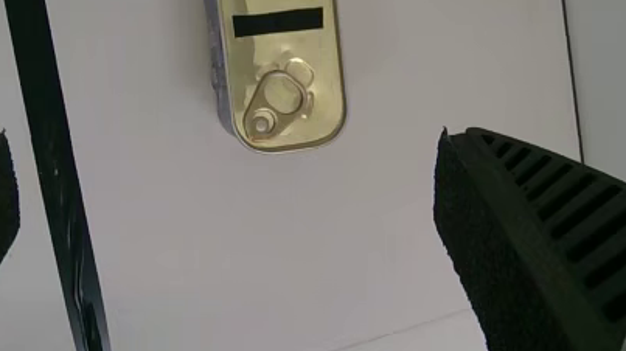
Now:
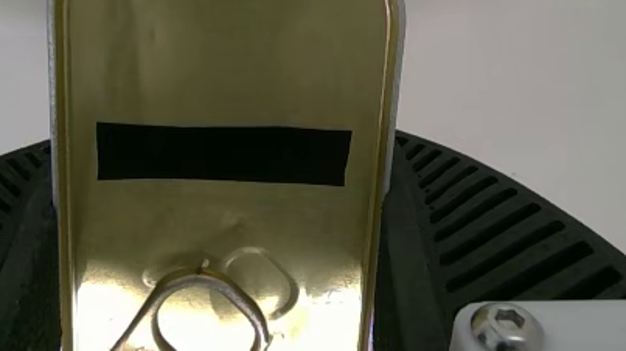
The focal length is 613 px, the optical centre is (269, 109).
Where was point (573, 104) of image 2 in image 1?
out of view
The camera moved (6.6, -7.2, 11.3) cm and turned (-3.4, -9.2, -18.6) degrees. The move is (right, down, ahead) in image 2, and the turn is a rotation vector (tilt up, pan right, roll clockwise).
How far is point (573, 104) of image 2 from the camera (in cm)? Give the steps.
In image 1: out of view, so can't triangulate
Depth by eye ≈ 21.1 cm
